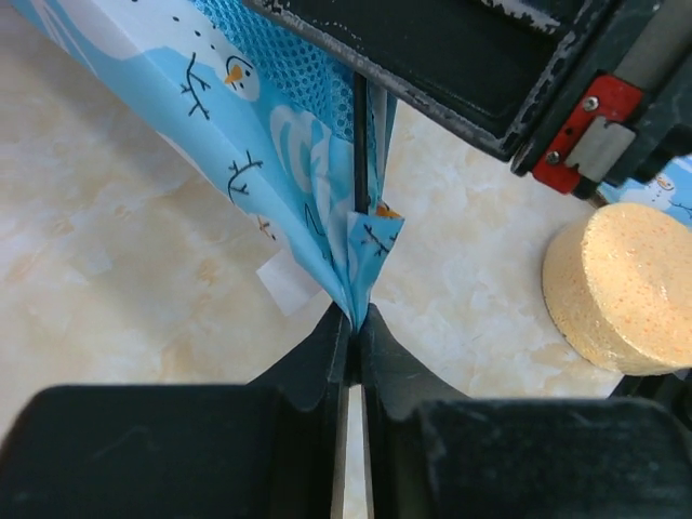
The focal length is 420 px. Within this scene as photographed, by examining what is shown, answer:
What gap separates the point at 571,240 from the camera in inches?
10.35

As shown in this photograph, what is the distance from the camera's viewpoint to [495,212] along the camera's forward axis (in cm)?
29.2

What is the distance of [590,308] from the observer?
242mm

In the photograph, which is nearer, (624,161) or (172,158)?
(624,161)

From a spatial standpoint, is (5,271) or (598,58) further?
(5,271)

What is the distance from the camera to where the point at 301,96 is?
4.78 inches

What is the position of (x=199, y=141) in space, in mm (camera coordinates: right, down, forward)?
(-40, -32, 111)

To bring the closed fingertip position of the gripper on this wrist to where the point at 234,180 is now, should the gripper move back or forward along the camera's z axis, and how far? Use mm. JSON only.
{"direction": "back", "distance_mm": 37}

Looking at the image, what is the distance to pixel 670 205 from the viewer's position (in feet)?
1.02

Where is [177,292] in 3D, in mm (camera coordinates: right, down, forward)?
(-92, 17, 223)

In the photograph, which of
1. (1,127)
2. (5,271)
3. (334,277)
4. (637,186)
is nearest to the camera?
(334,277)

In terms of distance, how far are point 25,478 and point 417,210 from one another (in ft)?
0.86

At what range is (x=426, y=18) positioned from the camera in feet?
0.28

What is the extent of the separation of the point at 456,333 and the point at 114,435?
9.35 inches

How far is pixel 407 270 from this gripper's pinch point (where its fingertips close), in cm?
11.6

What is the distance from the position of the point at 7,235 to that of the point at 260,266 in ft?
0.42

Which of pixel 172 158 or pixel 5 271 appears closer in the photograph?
pixel 5 271

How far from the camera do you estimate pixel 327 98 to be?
11.6 cm

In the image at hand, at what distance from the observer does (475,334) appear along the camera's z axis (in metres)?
0.26

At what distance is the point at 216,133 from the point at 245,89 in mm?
18

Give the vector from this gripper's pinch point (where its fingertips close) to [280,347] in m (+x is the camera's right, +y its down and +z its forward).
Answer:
(-0.039, 0.028, 0.076)

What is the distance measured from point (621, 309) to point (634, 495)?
0.25m

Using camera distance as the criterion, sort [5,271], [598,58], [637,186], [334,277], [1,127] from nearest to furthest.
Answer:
[598,58], [334,277], [5,271], [1,127], [637,186]

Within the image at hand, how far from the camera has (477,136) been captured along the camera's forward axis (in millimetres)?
84

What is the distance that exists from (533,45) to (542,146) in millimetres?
19

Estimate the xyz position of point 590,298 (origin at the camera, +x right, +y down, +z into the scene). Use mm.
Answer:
(137, 22, 241)

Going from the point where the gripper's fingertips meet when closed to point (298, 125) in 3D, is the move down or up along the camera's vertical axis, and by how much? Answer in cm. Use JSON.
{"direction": "up", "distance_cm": 5.8}
